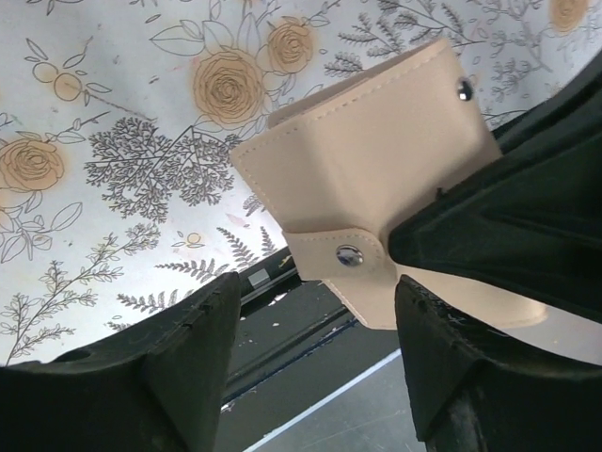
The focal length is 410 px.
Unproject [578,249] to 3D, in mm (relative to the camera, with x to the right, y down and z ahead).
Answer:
(83, 7, 115)

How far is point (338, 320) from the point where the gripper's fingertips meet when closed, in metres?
0.183

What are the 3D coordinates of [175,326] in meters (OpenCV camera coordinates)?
(-0.029, 0.023, 0.094)

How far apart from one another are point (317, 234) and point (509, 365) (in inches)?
3.61

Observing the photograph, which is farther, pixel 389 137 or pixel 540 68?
pixel 540 68

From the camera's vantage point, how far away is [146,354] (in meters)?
0.075

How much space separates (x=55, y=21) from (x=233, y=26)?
81 mm

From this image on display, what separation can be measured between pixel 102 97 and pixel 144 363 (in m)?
0.175

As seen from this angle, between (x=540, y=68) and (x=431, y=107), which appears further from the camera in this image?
(x=540, y=68)

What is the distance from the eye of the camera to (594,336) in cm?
50.7

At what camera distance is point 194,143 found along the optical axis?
0.230 meters

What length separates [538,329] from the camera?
0.443 metres

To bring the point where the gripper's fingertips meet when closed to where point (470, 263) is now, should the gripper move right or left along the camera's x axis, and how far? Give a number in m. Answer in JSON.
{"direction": "right", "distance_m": 0.051}

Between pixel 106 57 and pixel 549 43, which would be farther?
pixel 549 43

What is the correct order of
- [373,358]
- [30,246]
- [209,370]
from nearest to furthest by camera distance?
1. [209,370]
2. [30,246]
3. [373,358]

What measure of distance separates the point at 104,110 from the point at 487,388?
21.0 centimetres

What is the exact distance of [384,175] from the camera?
13.0cm

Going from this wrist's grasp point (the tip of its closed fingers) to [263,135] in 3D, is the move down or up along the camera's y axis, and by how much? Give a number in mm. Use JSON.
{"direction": "up", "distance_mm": 50}

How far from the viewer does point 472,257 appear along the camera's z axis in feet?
0.428

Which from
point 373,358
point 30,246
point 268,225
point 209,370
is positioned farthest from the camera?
point 373,358

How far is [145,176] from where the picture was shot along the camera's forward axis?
227mm

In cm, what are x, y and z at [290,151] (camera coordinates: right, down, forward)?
(-0.3, -2.4, 13.3)

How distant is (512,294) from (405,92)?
79 millimetres

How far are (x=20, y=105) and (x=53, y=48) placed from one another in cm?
3.1

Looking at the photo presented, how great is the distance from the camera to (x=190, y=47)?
0.210 meters

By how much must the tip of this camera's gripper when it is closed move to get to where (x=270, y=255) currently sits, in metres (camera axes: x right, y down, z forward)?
(-0.026, 0.000, 0.128)

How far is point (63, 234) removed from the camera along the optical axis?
0.223m
